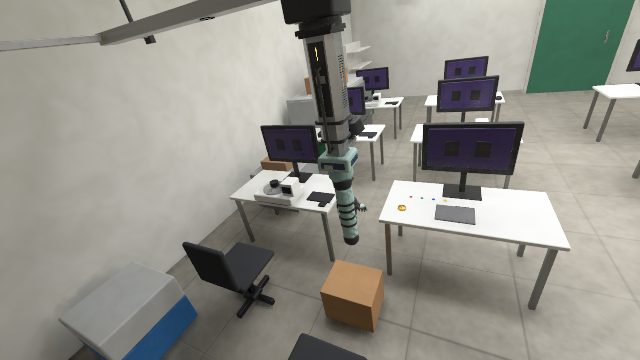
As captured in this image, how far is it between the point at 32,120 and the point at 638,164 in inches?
252.79

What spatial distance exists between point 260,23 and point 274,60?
61.8 centimetres

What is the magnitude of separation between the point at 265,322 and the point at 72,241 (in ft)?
6.293

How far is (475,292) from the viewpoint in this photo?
234.0 centimetres

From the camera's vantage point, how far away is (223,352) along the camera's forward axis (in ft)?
7.342

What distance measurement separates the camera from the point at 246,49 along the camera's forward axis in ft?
13.469

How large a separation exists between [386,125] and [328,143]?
5.603m

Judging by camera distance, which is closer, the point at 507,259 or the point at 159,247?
the point at 507,259

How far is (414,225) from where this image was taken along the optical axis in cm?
216.3

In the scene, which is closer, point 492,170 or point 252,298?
point 492,170

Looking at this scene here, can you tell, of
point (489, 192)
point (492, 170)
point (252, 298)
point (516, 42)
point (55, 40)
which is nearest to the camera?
point (55, 40)

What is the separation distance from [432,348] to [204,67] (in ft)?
13.047

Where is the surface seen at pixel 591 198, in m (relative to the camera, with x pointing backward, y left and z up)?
(-3.130, -3.288, -0.224)

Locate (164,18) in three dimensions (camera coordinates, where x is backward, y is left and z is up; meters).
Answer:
(-1.369, 0.824, 0.856)

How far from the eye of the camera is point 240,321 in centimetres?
246.7

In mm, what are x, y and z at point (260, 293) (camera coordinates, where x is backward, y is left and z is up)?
(-2610, 601, -1146)

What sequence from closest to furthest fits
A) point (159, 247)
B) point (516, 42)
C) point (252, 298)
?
point (252, 298)
point (159, 247)
point (516, 42)

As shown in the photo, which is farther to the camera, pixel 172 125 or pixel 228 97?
pixel 228 97

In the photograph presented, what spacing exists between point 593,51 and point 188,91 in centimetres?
864.7

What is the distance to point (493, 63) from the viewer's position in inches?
272.37

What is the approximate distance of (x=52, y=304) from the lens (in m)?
2.278

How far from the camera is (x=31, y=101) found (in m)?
2.066

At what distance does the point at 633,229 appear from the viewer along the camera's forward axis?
2650 millimetres
